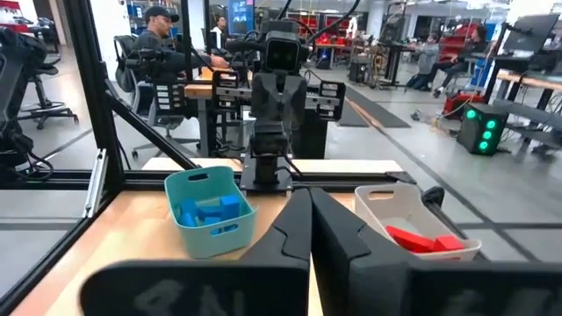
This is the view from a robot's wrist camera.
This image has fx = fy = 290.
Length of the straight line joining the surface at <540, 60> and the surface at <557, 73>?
roughly 24.9 cm
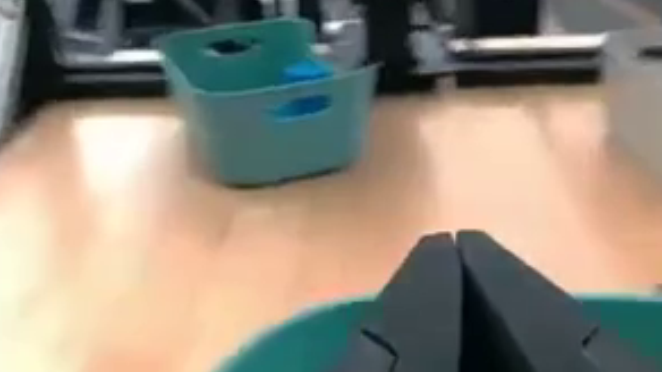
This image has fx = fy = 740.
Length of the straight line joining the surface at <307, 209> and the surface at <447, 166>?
roughly 12.2 cm
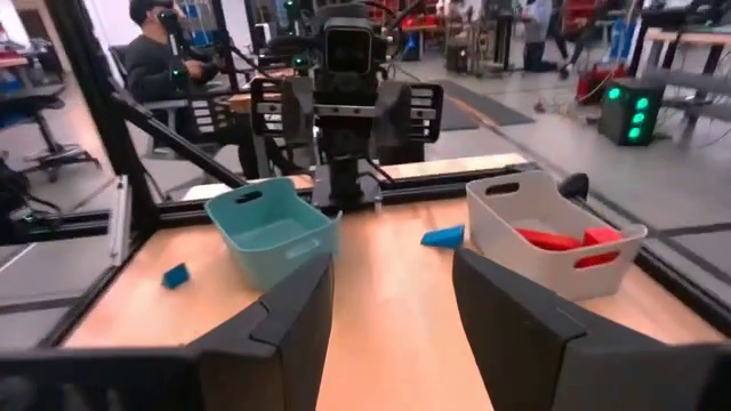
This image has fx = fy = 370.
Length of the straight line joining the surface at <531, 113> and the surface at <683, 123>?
roughly 128.3 cm
